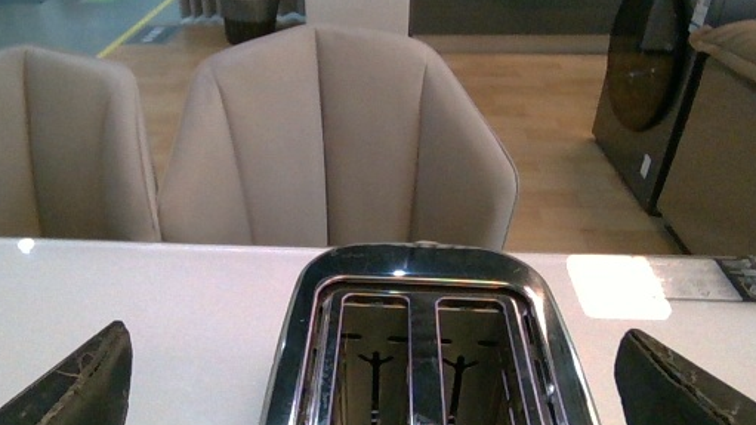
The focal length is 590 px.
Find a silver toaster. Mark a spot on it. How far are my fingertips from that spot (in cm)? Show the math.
Where the fingertips would meet: pixel (370, 346), depth ≈ 10.0 cm
Silver toaster: pixel (426, 415), depth ≈ 26.7 cm
Forward = object depth - fingertip depth = 26.7 - 10.0 = 16.7 cm
Right of the fingertips ≈ 3.9 cm
Down from the fingertips ≈ 6.9 cm
Total distance = √(forward² + right² + down²) = √(16.7² + 3.9² + 6.9²) = 18.5 cm
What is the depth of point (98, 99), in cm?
79.6
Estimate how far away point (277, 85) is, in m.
0.84
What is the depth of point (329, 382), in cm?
28.9
